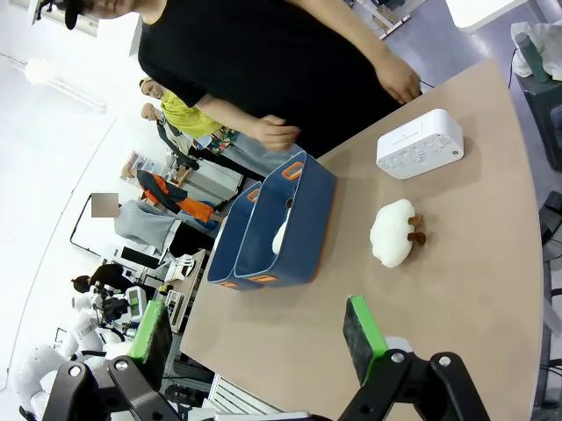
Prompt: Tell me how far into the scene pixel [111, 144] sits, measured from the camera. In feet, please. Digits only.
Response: 14.9

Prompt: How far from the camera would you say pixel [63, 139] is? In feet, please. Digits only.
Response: 13.5

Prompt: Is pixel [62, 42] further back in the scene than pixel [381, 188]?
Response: yes

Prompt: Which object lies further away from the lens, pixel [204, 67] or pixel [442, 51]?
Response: pixel [442, 51]

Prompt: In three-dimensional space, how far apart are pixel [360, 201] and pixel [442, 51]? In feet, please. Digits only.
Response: 6.1

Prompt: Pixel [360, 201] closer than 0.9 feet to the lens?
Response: no

